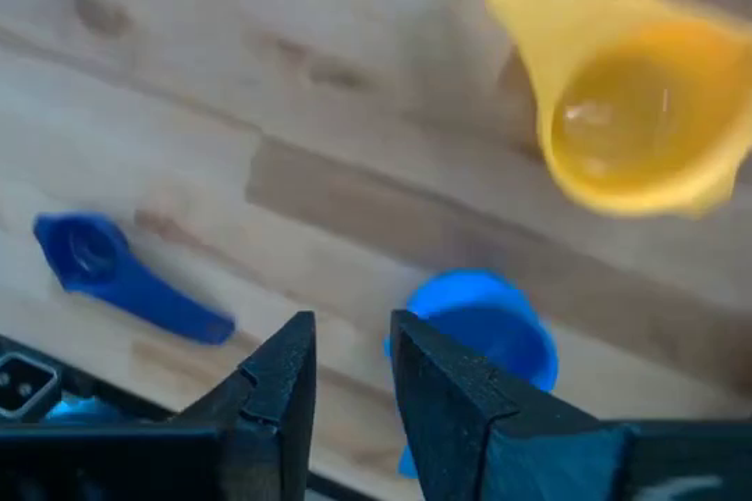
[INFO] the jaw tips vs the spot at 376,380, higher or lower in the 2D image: higher
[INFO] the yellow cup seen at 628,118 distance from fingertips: 16.7 centimeters
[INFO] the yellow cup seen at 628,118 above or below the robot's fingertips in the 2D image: above
